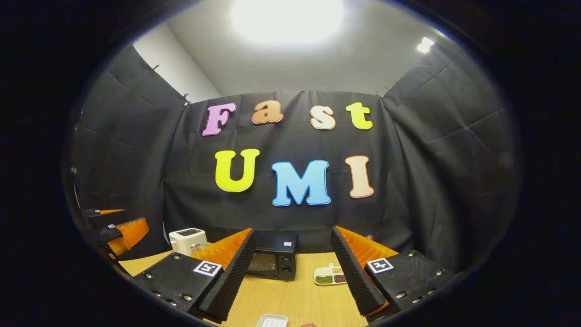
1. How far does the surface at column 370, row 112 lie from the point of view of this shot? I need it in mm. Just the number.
1041
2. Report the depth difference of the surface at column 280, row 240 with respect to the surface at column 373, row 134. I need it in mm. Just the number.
-399
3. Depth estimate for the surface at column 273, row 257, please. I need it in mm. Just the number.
442
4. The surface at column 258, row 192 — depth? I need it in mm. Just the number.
860
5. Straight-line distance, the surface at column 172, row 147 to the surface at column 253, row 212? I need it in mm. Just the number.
914
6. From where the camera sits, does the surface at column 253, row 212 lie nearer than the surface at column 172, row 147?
Yes.
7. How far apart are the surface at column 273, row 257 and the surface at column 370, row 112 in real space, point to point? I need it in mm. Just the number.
1267
